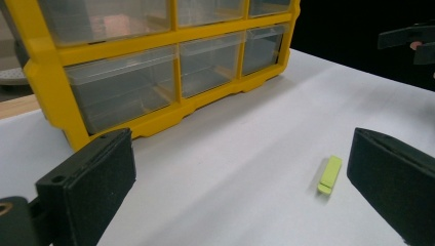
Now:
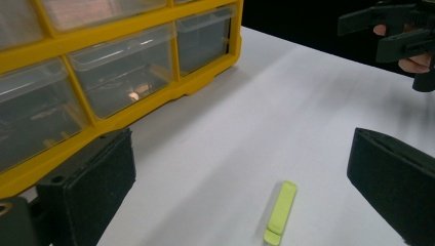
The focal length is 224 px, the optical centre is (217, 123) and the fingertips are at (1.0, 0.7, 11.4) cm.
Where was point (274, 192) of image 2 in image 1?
[322, 164]
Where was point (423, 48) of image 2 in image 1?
out of view
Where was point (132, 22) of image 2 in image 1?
[220, 26]
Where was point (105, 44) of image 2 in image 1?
[200, 40]
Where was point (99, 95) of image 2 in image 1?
[184, 81]
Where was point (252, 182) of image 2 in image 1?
[303, 156]
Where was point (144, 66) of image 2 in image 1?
[210, 66]
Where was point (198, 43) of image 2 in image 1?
[251, 55]
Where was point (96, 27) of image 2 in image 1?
[198, 27]
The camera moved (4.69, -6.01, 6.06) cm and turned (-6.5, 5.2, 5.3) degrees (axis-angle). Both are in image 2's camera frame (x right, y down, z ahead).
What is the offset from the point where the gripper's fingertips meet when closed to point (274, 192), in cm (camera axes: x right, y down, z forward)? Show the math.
Same point in image 1: (322, 164)
Lens distortion: small
Corrected for the turn = (322, 164) rotated by (6.5, -5.2, -5.3) degrees = (299, 129)
Shift in y = 129 - 192 = -63 px
Pixels from centre = 129 - 123 = 6 px
Depth = (focal length * move down - pixels from centre * move ahead) / shift = (224 * (-6.01) - 6 * 6.06) / (-63) = (-1346.24 - 36.36) / (-63) = -1382.6 / (-63) = 21.9 cm
Right of the camera = (x - centre x) * depth / focal length = (274 - 217) * 21.9 / 224 = 5.6 cm
Down from the camera = (y - centre y) * depth / focal length = (192 - 123) * 21.9 / 224 = 6.7 cm
Offset = (right, down, depth) - fingertips = (5.6, 6.7, 21.9) - (1.0, 0.7, 11.4) = (4.6, 6.0, 10.5) cm
Between the fingers? no
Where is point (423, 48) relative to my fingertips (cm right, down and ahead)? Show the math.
Same point in image 1: out of view, so can't triangulate
Depth ~ 20.8 cm
Right of the camera ~ 19.3 cm
Down from the camera ~ -7.0 cm
Offset = (right, down, depth) - fingertips = (19.3, -7.0, 20.8) - (1.0, 0.7, 11.4) = (18.3, -7.7, 9.4) cm
Between the fingers? no
